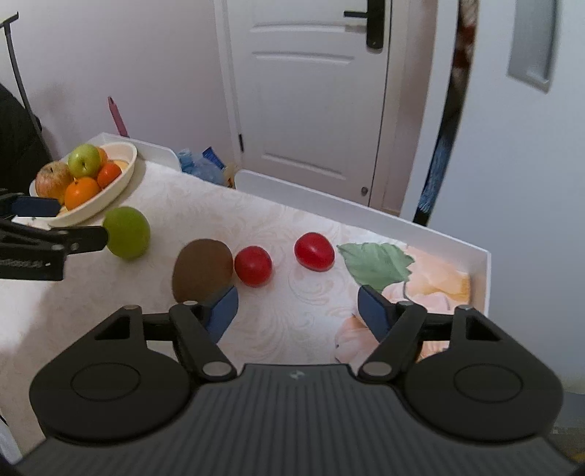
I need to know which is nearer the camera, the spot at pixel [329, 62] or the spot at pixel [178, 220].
the spot at pixel [178, 220]

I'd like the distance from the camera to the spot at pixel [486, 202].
24 centimeters

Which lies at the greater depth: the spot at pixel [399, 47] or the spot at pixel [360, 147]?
the spot at pixel [360, 147]

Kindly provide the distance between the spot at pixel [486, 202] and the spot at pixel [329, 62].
97 centimeters

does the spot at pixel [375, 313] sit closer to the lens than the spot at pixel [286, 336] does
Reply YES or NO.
YES

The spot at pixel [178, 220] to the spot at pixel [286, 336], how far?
18 centimeters

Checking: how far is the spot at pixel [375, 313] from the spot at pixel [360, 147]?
115 centimeters

